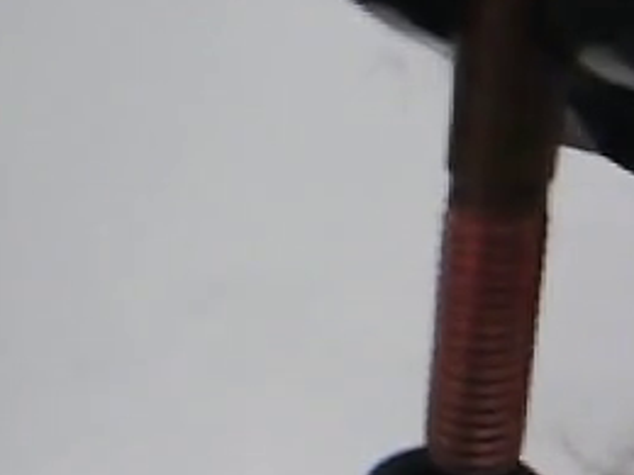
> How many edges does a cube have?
A cube has 12 edges.
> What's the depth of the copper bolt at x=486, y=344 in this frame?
10.0 centimetres from the camera.
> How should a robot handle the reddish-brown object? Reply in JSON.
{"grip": "hold the smooth part of the shaft firmly", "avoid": "squeezing hard on the ridged part", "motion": "move slowly and keep it upright"}
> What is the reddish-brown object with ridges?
It looks like a threaded bolt or rod.
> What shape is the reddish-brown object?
A long, narrow cylinder
